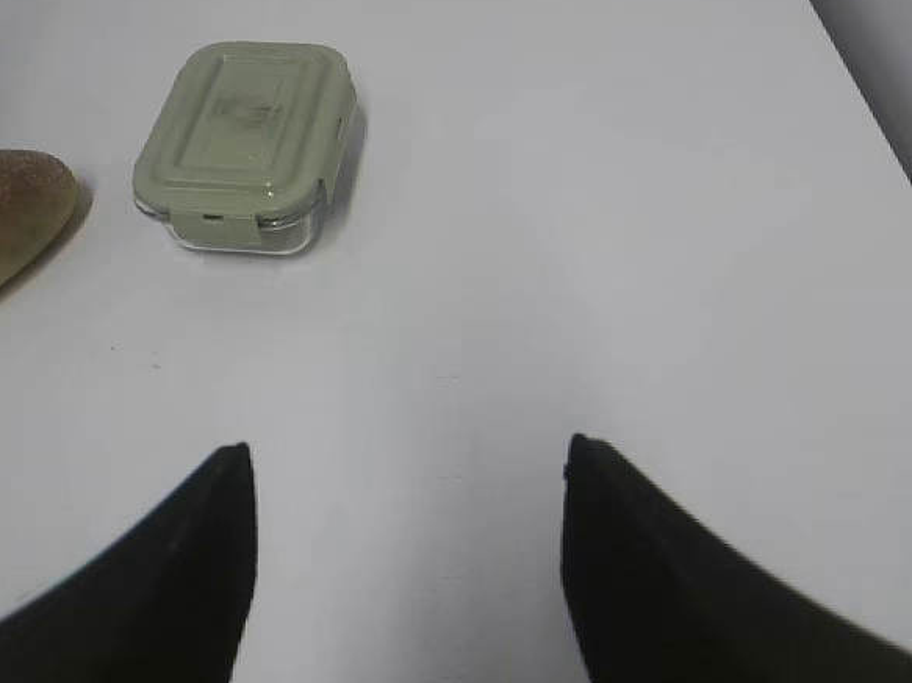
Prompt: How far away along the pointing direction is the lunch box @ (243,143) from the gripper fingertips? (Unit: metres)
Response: 0.325 m

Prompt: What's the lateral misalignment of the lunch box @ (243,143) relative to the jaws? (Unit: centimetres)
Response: left: 8.3 cm

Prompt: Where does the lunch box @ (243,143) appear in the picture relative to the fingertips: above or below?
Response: above

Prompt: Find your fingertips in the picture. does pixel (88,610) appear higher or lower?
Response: lower

